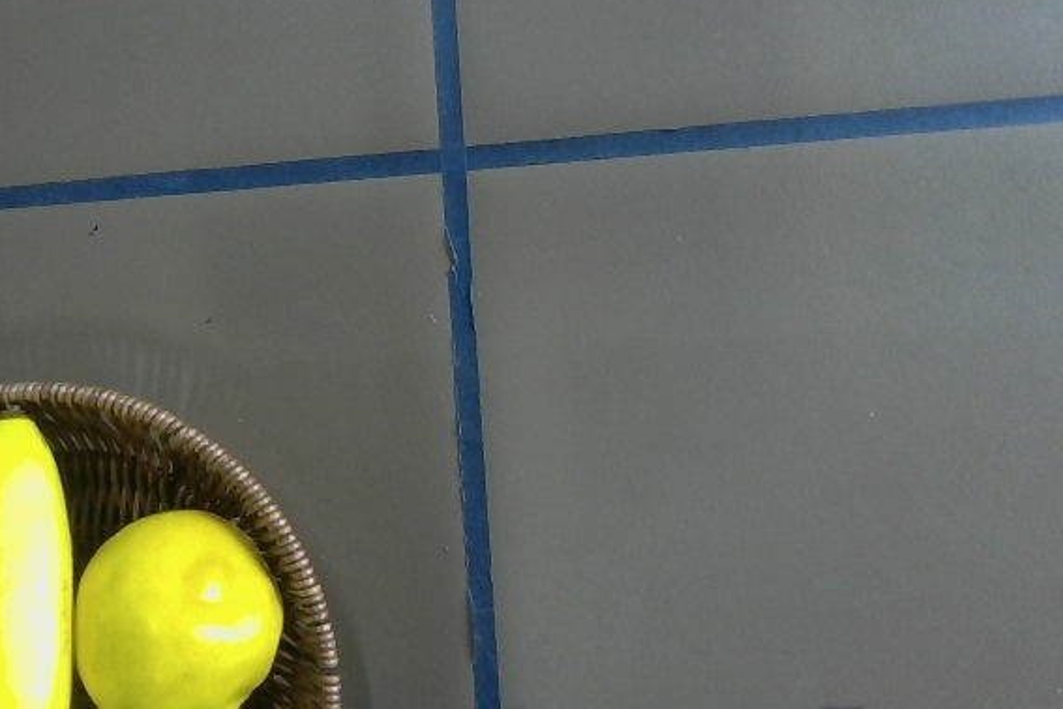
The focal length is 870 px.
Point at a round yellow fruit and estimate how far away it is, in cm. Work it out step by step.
Location: (180, 618)
Edge pixels: (75, 609), (282, 609)
Size in the image = 282 - 75 = 207 px
Physical size ≈ 7.0 cm
Depth = focal length · physical size / size in the image = 870 · 7.0 / 207 = 29.4 cm
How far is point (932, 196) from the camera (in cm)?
33.7
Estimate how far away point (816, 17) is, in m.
0.34
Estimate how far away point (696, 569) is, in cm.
34.7
